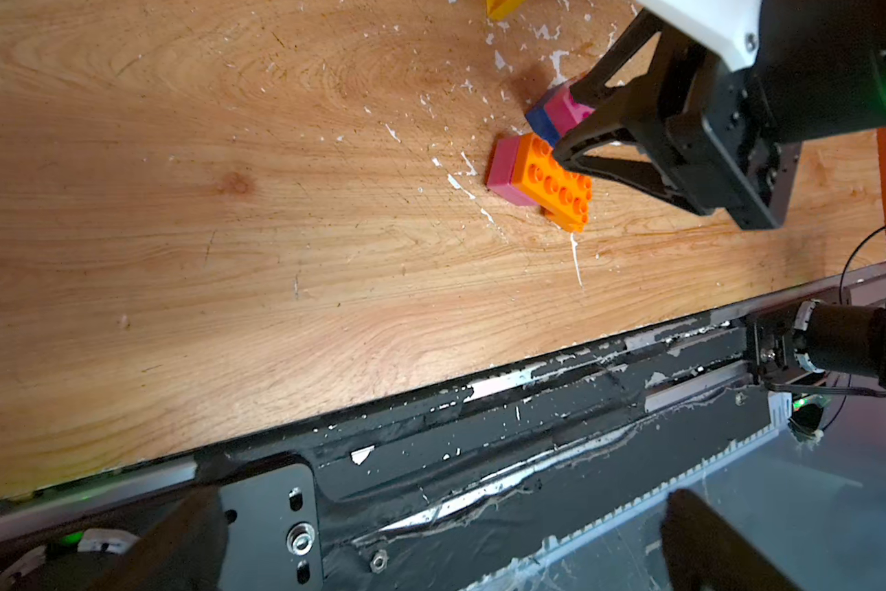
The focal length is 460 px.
[request] To get the tool pointing straight at the pink brick at (508,148), which way do I go and by how much (cm)?
[reply] Move 4.5cm to the right and 0.9cm up to align with the pink brick at (508,148).
[request] Where along the depth axis is the pink brick at (508,148), counting from the camera (cm)?
[reply] 29.9cm from the camera.
